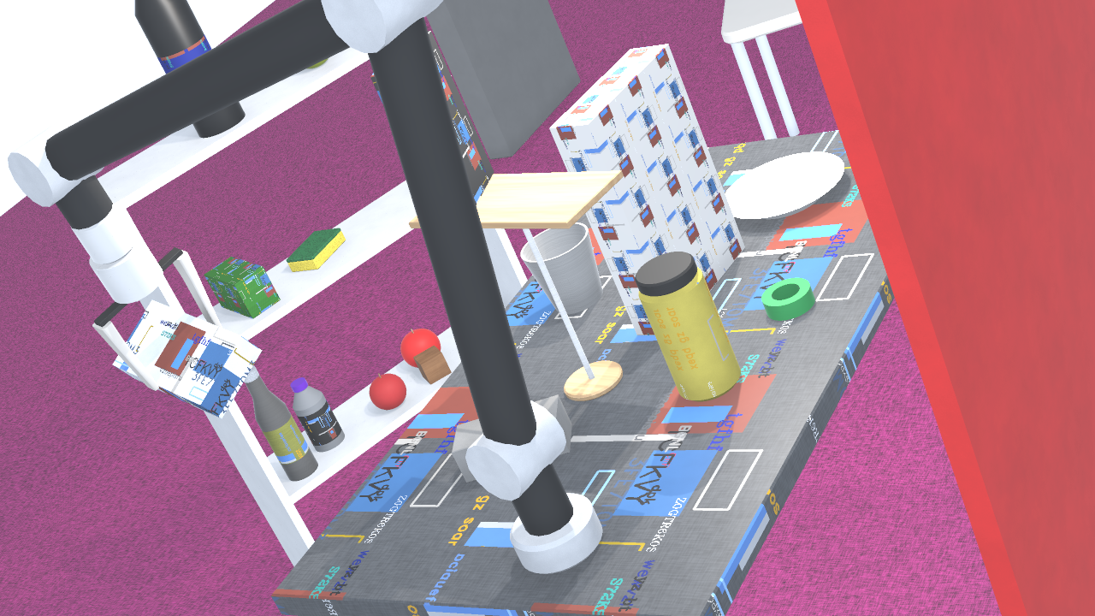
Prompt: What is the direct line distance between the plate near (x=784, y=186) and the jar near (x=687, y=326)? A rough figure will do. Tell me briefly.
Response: Approximately 0.5 m.

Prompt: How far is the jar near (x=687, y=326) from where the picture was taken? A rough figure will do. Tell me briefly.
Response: Roughly 1.7 m.

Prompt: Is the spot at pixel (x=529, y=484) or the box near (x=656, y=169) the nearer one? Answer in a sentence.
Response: It's the spot at pixel (x=529, y=484).

